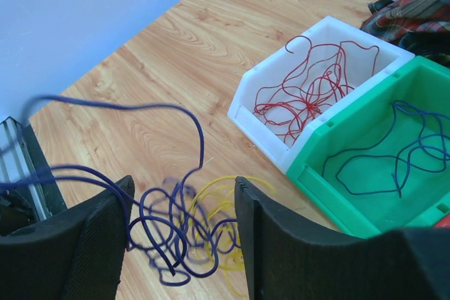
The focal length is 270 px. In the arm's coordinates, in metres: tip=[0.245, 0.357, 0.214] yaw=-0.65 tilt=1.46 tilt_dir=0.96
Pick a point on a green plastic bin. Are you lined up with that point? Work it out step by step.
Green plastic bin: at (423, 84)
Where the gripper would land if lowered straight down: (240, 258)
Offset right in the image ≈ 0.220 m
Offset up in the image ≈ 0.150 m
Image right, in the arm's axes = (cos(yaw), sin(yaw)) = (cos(-0.65), sin(-0.65)) = (0.796, -0.605)
Image up, in the arm's axes = (-sin(yaw), cos(yaw)) = (0.605, 0.796)
Move = offset right * image right + offset up * image up = 0.220 * (0.796, -0.605) + 0.150 * (0.605, 0.796) = (0.266, -0.014) m
Target = tip + move = (0.245, 0.357) + (0.266, -0.014) = (0.511, 0.343) m
Length of the move = sqrt(0.266^2 + (-0.014)^2) = 0.266 m
Lined up (within 0.02 m)? 0.266 >= 0.02, so no
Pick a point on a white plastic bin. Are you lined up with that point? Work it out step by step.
White plastic bin: at (331, 30)
Where the gripper would land if lowered straight down: (240, 258)
Offset right in the image ≈ 0.154 m
Offset up in the image ≈ 0.254 m
Image right, in the arm's axes = (cos(yaw), sin(yaw)) = (cos(-0.65), sin(-0.65)) = (0.796, -0.605)
Image up, in the arm's axes = (-sin(yaw), cos(yaw)) = (0.605, 0.796)
Move = offset right * image right + offset up * image up = 0.154 * (0.796, -0.605) + 0.254 * (0.605, 0.796) = (0.276, 0.109) m
Target = tip + move = (0.245, 0.357) + (0.276, 0.109) = (0.521, 0.466) m
Length of the move = sqrt(0.276^2 + 0.109^2) = 0.297 m
Lined up (within 0.02 m)? 0.297 >= 0.02, so no
